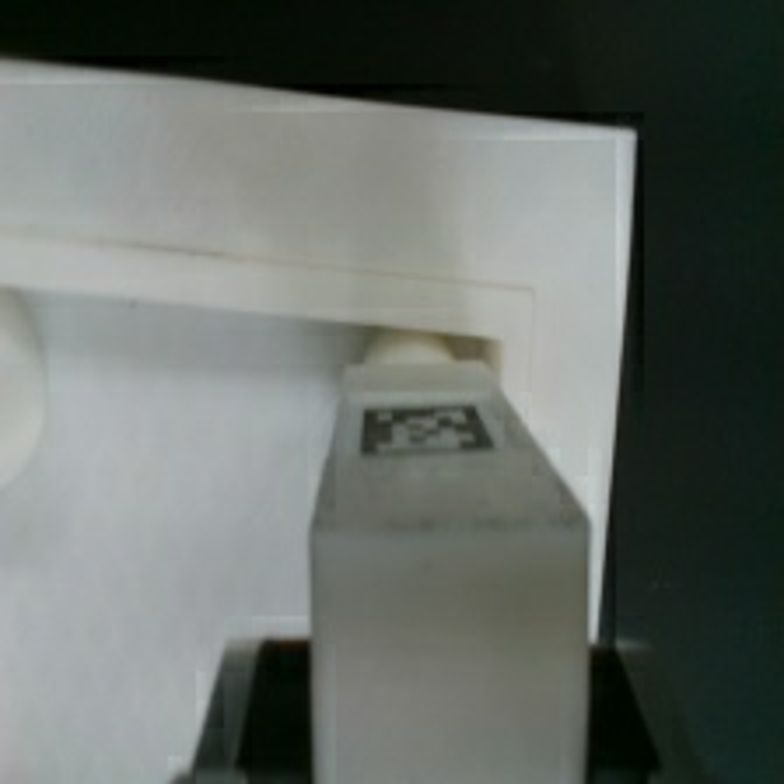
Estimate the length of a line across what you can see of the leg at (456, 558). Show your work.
Real size ≈ 3.1 cm
Opposite edges: (313, 558), (586, 558)
Size in the image = 586 - 313 = 273 px
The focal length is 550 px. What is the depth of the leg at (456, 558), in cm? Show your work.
Depth = focal length × real size / size in the image = 550 × 3.1 / 273 = 6.2 cm
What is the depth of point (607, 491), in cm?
12.9
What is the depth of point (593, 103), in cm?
14.6
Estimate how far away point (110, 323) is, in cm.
14.9
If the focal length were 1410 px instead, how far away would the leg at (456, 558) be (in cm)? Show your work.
Depth = focal length × real size / size in the image = 1410 × 3.1 / 273 = 16.0 cm
